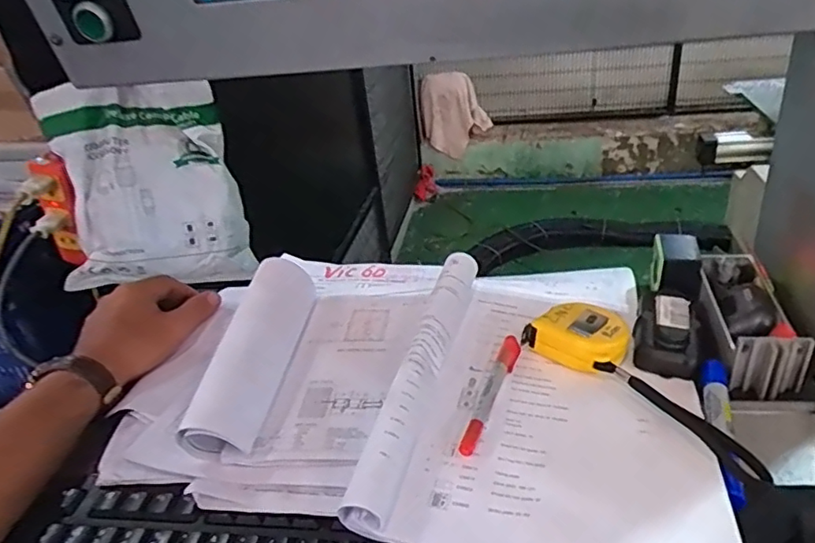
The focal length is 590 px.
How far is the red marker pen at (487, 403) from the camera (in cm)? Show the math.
Edge pixels: (516, 337), (464, 456)
Real size parallel to the image plane ≈ 9.3 cm
Size in pixels = √((516 - 464)² + (456 - 337)²) = 130 px
Depth = focal length × real size / size in pixels = 590 × 9.3 / 130 = 42.2 cm
